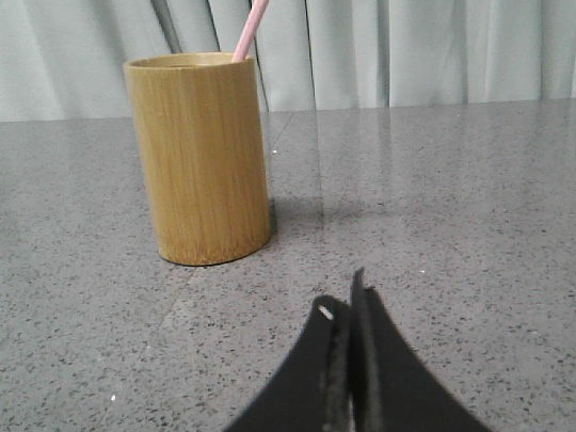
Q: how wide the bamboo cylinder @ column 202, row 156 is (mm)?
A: 76 mm
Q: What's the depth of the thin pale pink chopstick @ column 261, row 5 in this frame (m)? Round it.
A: 0.32 m
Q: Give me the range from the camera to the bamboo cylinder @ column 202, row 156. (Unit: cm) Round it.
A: 33 cm
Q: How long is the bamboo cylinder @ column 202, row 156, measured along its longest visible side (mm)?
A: 150 mm
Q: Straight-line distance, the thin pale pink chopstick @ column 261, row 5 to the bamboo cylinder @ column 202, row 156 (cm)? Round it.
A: 10 cm
